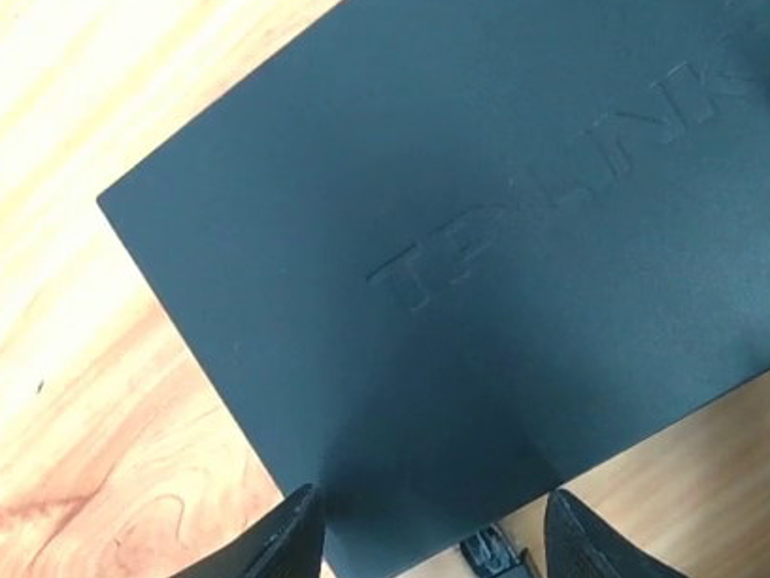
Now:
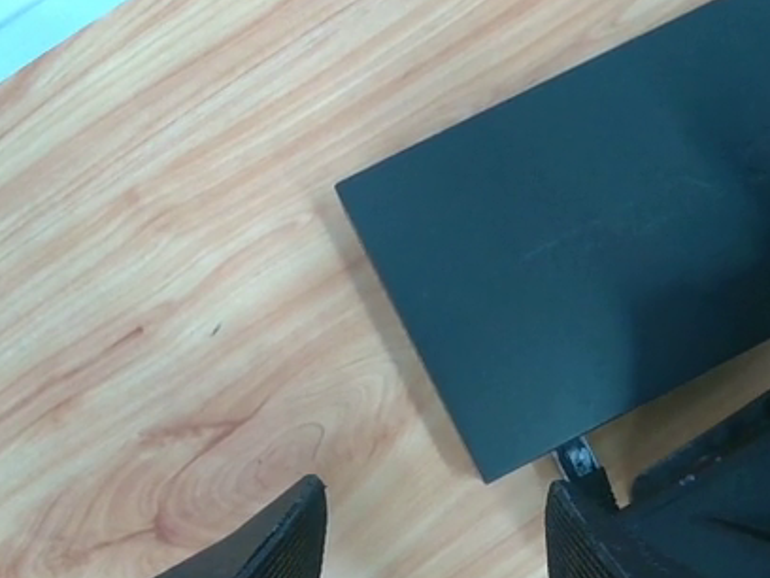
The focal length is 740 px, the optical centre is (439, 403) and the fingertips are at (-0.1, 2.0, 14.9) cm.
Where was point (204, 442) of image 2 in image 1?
[55, 522]
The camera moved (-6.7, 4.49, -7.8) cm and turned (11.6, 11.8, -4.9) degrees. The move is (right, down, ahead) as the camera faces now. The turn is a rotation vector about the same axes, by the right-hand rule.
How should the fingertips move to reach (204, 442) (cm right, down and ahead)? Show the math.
Same point in image 1: (55, 522)
Lens distortion: small
Without the rotation = (55, 522) rotated by (-11.6, -11.8, 4.9) degrees = (-214, 666)
Disparity in x = -214 - 204 = -418 px
Pixels from centre = -214 - 439 = -653 px
Depth = (focal length * move right - pixels from centre * move ahead) / disparity = (740 * (-6.7) - (-653) * (-7.8)) / (-418) = (-4958 - 5093.4) / (-418) = -10051.4 / (-418) = 24.0 cm
Right of the camera = (x - centre x) * depth / focal length = (204 - 439) * 24.0 / 740 = -7.6 cm
Down from the camera = (y - centre y) * depth / focal length = (442 - 403) * 24.0 / 740 = 1.3 cm
Offset = (right, down, depth) - fingertips = (-7.6, 1.3, 24.0) - (-0.1, 2.0, 14.9) = (-7.5, -0.7, 9.1) cm
Between the fingers? no
